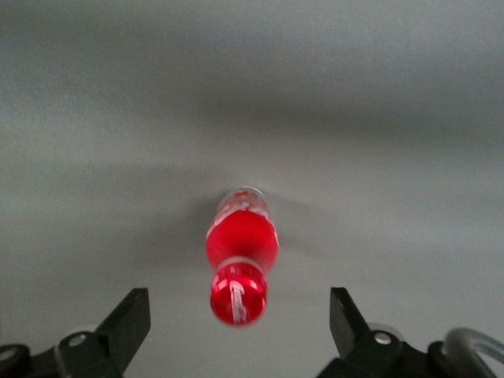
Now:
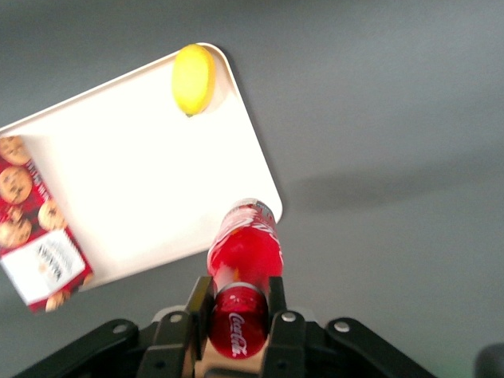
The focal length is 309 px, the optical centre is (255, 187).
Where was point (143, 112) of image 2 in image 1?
out of view
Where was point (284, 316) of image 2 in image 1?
on the gripper
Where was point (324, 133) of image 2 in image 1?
[61, 281]
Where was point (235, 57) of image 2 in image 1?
out of view
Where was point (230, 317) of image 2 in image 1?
moved
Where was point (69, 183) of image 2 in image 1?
out of view
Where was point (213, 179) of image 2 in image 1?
out of view
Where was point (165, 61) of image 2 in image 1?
out of view
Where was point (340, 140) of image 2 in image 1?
[78, 297]
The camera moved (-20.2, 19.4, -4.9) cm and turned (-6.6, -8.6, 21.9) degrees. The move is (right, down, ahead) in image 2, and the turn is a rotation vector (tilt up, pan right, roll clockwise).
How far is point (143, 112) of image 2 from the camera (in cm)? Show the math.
In image 1: out of view, so can't triangulate
Depth by eye ≈ 41.2 cm
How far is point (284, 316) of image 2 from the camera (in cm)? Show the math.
In image 1: it moves with the camera, so can't triangulate
Depth by eye ≈ 10.8 cm
